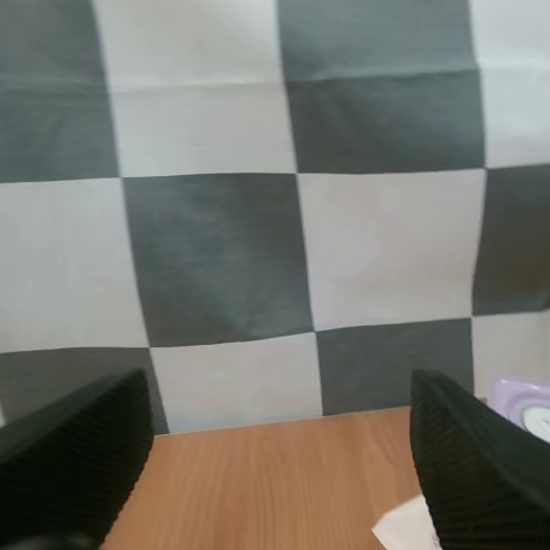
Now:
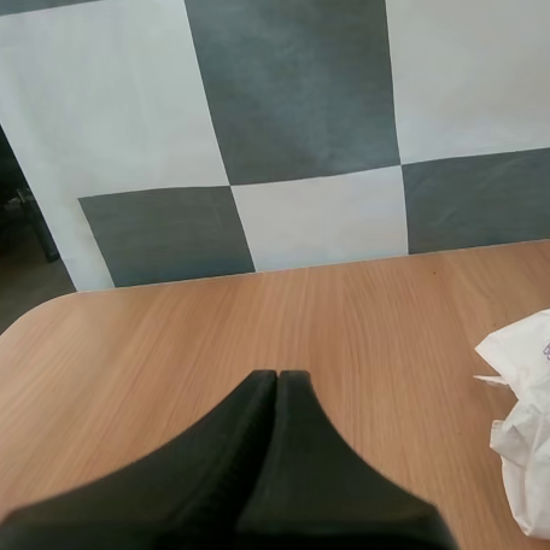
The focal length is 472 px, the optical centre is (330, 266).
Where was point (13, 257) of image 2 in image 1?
out of view
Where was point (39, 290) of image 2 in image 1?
out of view
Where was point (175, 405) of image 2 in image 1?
out of view
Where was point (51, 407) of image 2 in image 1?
out of view
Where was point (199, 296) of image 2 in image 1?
hidden
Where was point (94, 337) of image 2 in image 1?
out of view
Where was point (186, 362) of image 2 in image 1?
out of view
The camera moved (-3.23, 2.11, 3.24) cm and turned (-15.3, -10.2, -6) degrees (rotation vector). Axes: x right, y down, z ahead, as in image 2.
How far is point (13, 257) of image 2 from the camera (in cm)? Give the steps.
Match in image 1: out of view, so can't triangulate
Depth by eye ~ 234.0 cm
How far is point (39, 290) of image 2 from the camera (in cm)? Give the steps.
Match in image 1: out of view, so can't triangulate
Depth by eye ~ 198.3 cm
